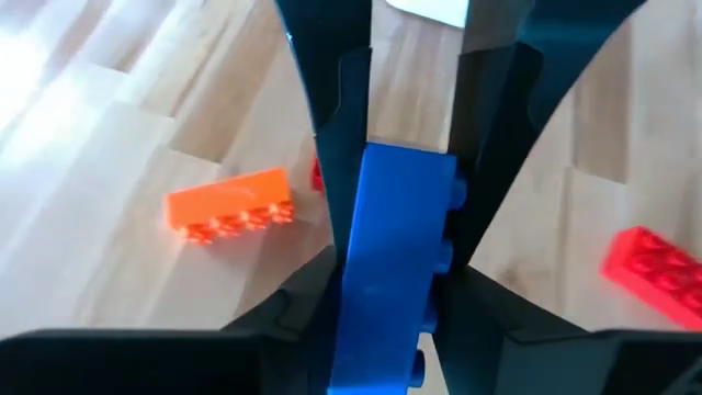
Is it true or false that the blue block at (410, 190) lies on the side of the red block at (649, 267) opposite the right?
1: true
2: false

1

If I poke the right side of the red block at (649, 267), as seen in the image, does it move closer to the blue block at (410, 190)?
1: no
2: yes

2

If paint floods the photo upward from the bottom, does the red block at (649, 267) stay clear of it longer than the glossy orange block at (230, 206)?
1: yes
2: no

2

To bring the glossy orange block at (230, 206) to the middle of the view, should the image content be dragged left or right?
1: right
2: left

1

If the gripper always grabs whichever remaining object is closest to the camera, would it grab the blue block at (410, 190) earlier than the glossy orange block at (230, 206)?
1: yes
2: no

1

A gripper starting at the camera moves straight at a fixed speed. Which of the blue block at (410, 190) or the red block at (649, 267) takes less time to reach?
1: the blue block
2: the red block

1

